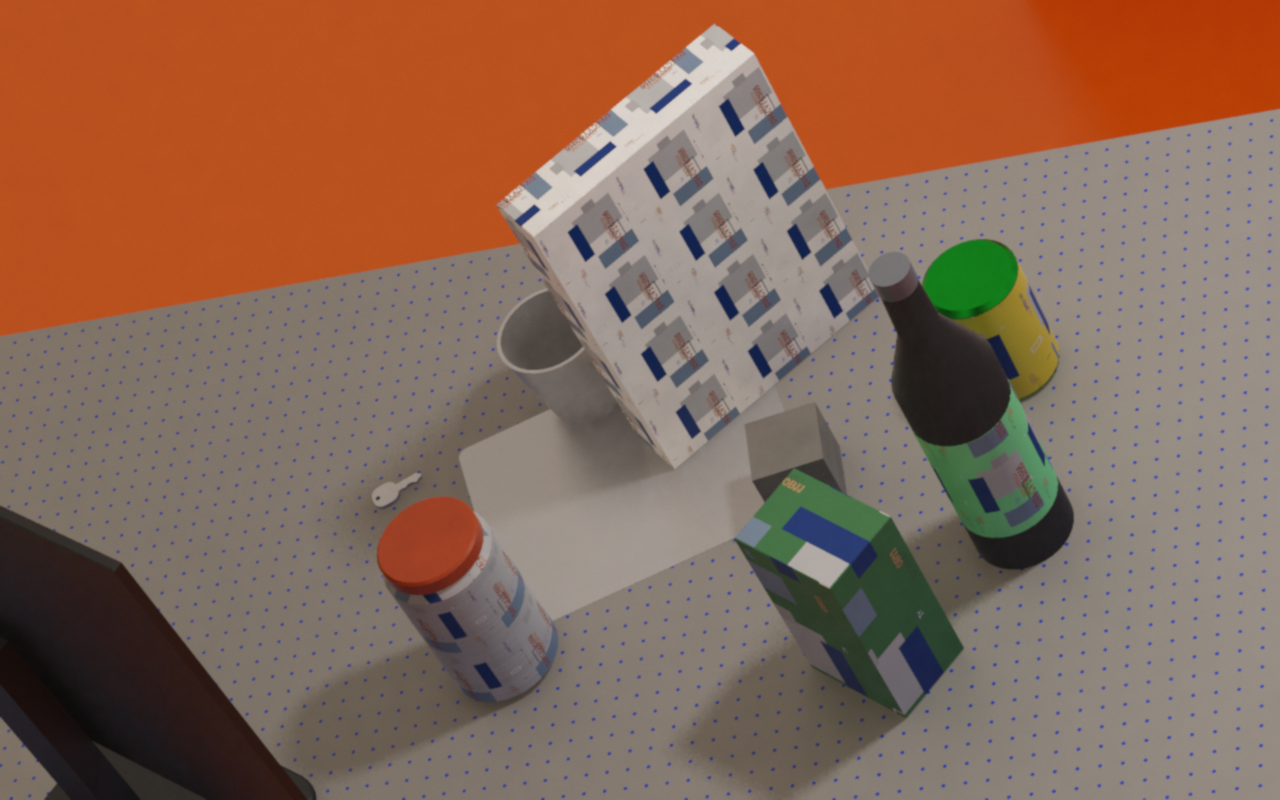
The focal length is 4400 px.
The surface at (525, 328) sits 11.2 feet from the camera.
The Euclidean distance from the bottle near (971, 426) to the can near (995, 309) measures 0.5 feet.
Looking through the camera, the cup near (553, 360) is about 11.3 feet away.
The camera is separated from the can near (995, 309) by 10.4 feet.
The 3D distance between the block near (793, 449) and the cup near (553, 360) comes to 0.9 feet.
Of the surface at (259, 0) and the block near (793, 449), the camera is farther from the surface at (259, 0).
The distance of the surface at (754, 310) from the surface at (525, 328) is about 0.7 feet.
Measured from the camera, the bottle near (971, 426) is 10.0 feet away.
